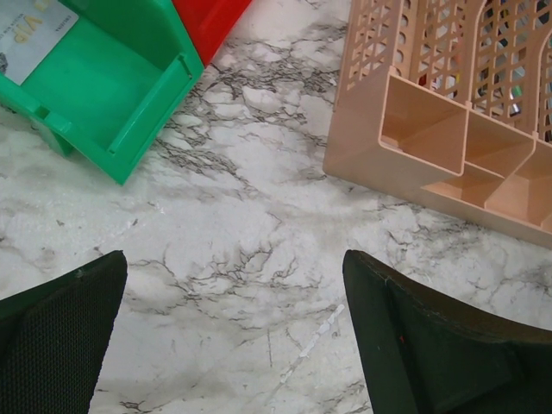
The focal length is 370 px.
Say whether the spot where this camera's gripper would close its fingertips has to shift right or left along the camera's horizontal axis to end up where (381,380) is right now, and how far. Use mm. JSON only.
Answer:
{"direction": "right", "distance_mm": 47}

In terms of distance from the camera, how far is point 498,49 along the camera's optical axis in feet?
1.481

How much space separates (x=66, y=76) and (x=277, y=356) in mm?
293

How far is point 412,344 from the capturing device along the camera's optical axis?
9.0 cm

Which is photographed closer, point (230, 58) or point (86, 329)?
point (86, 329)

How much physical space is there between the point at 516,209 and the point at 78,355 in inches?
18.09

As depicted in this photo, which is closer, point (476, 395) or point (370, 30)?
point (476, 395)

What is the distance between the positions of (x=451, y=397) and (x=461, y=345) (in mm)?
12

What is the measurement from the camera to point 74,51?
11.68 inches

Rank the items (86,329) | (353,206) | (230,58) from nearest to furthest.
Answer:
(86,329) < (230,58) < (353,206)

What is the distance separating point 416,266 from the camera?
394 millimetres

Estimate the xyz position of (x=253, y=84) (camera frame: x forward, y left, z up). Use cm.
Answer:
(35.5, 2.2, 11.7)

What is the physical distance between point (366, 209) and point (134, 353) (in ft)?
0.820

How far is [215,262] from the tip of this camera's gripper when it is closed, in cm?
17.4

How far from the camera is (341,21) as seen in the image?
407 millimetres

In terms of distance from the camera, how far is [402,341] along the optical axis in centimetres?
9.6

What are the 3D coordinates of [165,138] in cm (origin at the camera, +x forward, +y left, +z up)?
(31.6, 9.6, 5.9)

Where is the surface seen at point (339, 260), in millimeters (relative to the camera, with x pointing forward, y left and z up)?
(361, -60, -51)

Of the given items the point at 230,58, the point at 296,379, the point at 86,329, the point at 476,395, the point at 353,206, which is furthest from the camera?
the point at 353,206

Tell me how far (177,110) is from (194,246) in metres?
0.120

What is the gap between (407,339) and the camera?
0.306ft

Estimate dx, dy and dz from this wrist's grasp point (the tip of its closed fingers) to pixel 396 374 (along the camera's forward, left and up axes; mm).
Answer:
(-48, -48, -24)

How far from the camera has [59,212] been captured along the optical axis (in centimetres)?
27.6

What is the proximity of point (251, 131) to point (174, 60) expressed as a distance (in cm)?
9.4

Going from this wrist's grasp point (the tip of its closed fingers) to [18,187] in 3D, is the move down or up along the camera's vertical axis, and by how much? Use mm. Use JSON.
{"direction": "up", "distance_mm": 35}

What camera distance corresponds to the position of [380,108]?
0.297 metres

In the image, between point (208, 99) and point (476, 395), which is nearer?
point (476, 395)
